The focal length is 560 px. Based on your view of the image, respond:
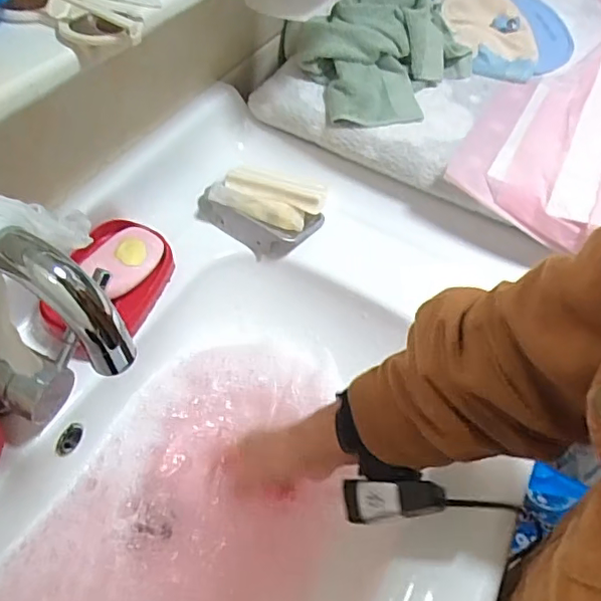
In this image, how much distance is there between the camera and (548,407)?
12.30 inches

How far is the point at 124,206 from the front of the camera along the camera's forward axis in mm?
565

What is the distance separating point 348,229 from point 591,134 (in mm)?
294

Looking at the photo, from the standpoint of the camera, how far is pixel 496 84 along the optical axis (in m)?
0.67

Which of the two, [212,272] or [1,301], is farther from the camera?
[212,272]

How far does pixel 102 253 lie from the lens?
505 millimetres

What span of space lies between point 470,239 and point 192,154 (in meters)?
0.32

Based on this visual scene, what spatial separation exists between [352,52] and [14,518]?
0.57 meters

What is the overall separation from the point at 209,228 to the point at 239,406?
0.634 ft

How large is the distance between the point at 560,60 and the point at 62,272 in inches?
26.74

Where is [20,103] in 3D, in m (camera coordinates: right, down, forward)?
(-0.154, -0.109, 0.295)

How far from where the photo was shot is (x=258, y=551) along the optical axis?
50.7cm

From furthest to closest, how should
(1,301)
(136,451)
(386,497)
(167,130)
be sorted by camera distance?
(167,130)
(136,451)
(386,497)
(1,301)

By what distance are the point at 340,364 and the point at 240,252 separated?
15.8 cm

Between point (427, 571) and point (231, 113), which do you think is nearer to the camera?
point (427, 571)

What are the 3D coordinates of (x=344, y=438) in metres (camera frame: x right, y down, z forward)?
(0.032, 0.101, 0.429)

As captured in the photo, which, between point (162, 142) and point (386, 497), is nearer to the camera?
point (386, 497)

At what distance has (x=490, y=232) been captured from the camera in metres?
0.58

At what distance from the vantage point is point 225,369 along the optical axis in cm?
59.8

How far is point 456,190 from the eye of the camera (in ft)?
1.89

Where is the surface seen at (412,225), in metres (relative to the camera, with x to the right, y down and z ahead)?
(0.123, -0.083, 0.614)

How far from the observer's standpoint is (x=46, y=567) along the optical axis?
0.47m

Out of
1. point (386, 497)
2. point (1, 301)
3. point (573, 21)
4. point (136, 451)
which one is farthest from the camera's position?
point (573, 21)
